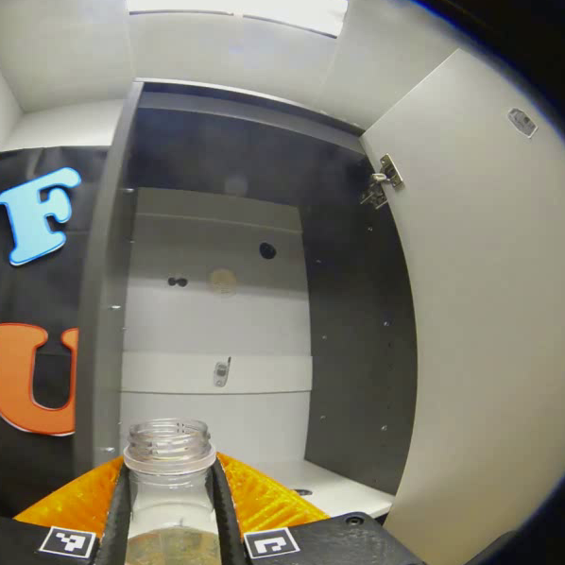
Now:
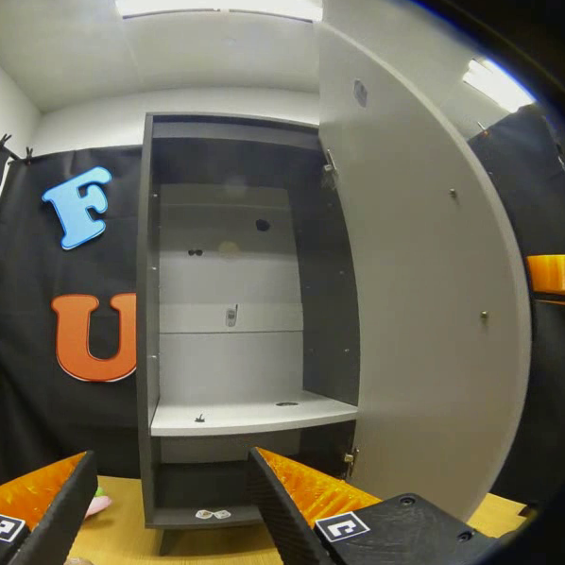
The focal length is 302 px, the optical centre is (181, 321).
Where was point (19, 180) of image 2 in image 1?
out of view
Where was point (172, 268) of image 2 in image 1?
[145, 301]
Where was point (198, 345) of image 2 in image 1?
[173, 409]
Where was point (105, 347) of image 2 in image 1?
[52, 393]
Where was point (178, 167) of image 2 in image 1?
[166, 155]
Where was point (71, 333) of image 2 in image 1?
[11, 372]
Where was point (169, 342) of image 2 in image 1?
[132, 404]
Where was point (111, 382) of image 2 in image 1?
[57, 436]
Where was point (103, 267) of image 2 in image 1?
[57, 292]
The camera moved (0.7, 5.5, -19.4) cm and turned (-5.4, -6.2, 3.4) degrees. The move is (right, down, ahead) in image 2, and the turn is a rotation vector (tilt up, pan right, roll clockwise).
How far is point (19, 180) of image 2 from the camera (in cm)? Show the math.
Match in image 1: out of view, so can't triangulate
Estimated depth ≈ 90.5 cm
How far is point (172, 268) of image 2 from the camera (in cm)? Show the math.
Match in image 1: (145, 301)
Lens distortion: too large to triangulate
Estimated depth ≈ 68.5 cm
